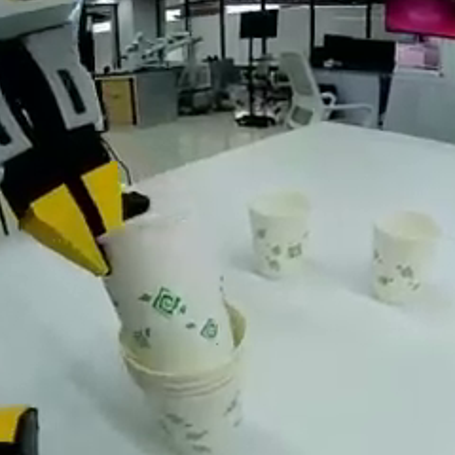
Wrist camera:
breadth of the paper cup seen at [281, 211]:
6 centimeters
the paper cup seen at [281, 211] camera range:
44 centimeters
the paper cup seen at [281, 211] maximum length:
10 centimeters
